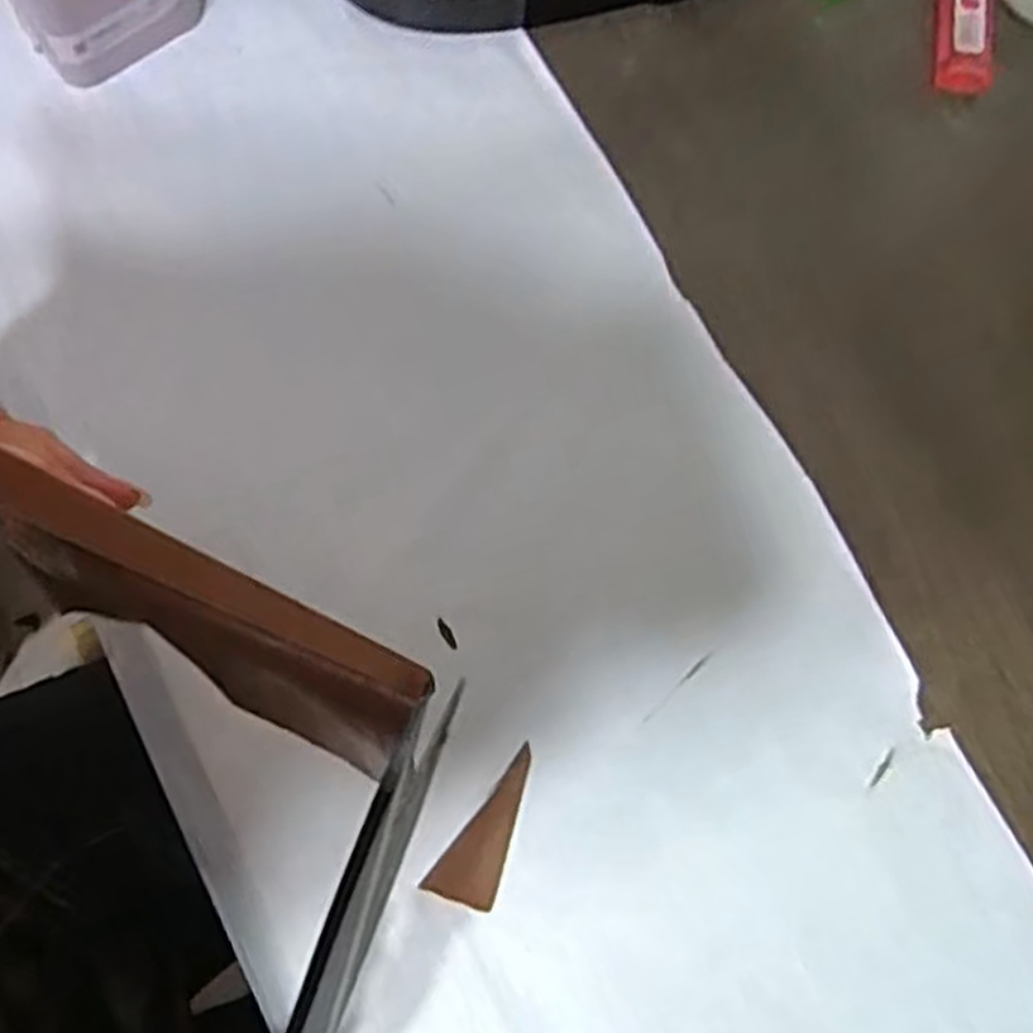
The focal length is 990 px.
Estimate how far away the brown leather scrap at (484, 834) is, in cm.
35.0
